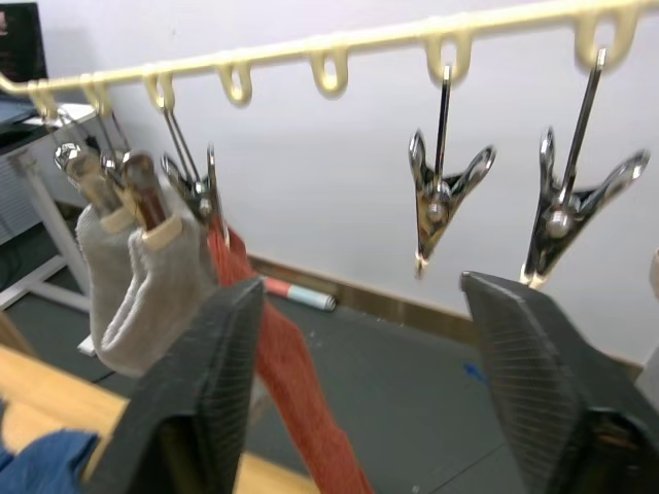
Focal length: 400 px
Taking point column 482, row 313 as the reference, point column 12, row 389 is farther away by 0.276m.
Relative to the camera, point column 556, row 395 sits at a depth of 0.064m.
Looking at point column 485, row 326 and point column 216, row 415, the one further back is point column 485, row 326.
From point column 12, row 389 to point column 485, row 326 it is 0.447m.
The depth of point column 214, row 326 is 0.075m.
